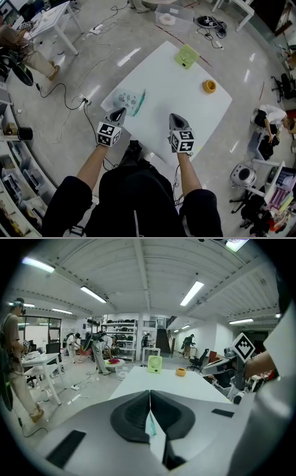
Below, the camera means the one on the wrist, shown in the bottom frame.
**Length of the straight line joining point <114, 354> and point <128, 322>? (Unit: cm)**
about 171.7 cm

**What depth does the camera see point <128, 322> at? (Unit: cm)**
about 313.5 cm

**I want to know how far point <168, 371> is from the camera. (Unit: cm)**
about 70.2 cm

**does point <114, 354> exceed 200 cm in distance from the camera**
yes

